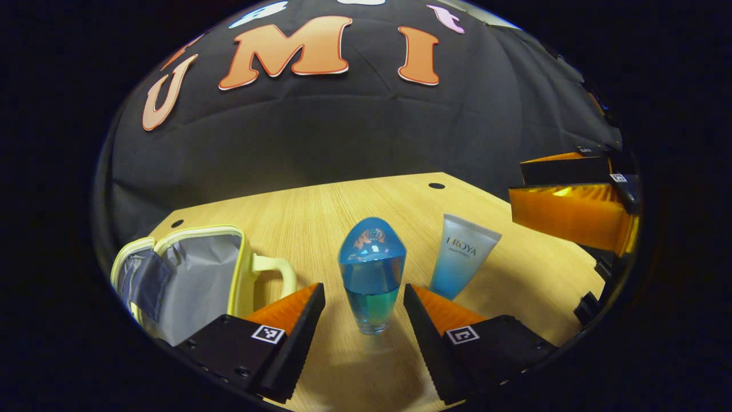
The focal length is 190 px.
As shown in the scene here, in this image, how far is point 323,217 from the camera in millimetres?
419

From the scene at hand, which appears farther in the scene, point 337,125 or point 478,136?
point 478,136

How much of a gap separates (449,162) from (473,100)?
0.369 metres

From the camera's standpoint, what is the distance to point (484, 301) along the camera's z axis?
0.610ft

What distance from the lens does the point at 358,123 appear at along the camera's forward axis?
53.0 cm

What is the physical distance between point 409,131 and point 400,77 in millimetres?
235

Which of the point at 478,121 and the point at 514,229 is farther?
the point at 478,121

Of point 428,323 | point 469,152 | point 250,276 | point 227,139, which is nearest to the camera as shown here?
point 428,323

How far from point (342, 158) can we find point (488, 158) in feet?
2.559

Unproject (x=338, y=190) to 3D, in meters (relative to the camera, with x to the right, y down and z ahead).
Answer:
(-0.086, -0.070, 0.573)

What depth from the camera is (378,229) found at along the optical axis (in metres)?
0.117

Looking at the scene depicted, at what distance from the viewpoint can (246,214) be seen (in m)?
0.440

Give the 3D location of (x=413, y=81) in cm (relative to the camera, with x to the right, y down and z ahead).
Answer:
(16.7, -50.8, 47.5)

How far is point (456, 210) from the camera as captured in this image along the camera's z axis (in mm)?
432

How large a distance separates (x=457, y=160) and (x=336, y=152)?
55.6cm

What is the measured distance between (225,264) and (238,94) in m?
0.514

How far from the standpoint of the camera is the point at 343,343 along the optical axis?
0.497 ft

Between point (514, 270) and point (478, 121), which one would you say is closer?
point (514, 270)

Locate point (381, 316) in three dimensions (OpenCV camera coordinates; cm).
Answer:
(1.4, 10.5, 13.3)

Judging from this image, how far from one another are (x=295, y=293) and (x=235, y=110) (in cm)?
57.7

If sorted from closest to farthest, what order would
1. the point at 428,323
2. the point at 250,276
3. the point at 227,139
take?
1. the point at 428,323
2. the point at 250,276
3. the point at 227,139

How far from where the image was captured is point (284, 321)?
0.081m

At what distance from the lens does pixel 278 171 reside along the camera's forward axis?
1.784 feet
